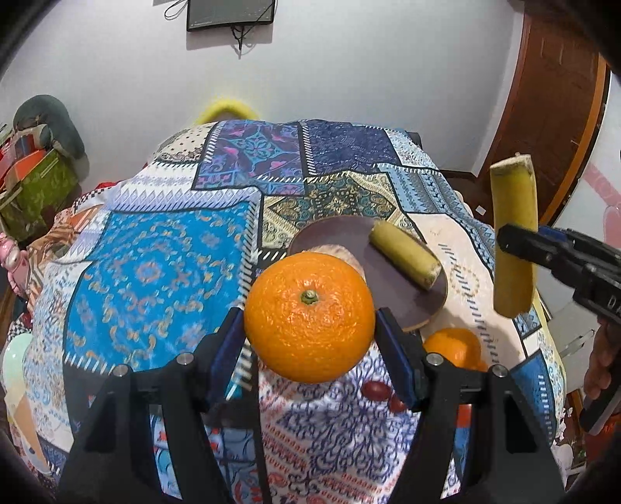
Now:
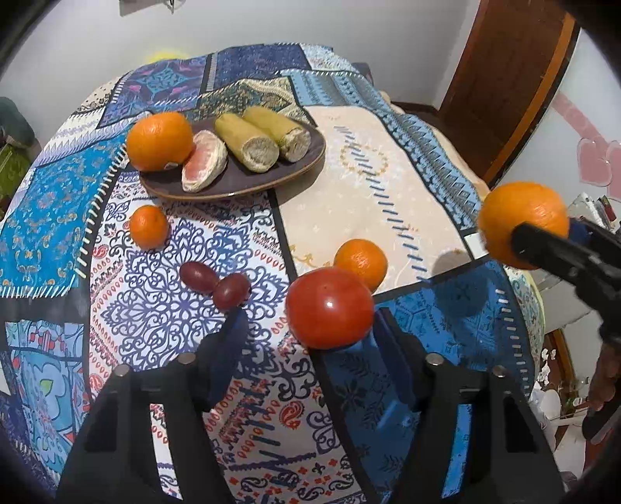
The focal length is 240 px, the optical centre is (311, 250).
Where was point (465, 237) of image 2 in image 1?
[523, 341]
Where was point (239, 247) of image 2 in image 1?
hidden
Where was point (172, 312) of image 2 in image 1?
[354, 418]
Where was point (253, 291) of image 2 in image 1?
hidden
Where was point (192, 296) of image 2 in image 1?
[367, 403]
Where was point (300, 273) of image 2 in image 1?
hidden
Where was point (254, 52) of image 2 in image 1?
[345, 134]
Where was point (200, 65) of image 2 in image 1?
[293, 138]
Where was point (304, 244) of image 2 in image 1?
hidden
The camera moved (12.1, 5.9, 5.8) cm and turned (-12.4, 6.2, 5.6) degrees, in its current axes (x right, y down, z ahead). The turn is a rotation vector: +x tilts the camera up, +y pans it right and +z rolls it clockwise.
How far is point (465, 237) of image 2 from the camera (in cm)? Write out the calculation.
Match in image 1: (523, 341)
Lens distortion: too large to triangulate
Estimated depth ≈ 20.3 cm
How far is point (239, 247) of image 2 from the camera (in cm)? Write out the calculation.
Match in image 1: hidden, so can't triangulate
Estimated depth ≈ 16.6 cm
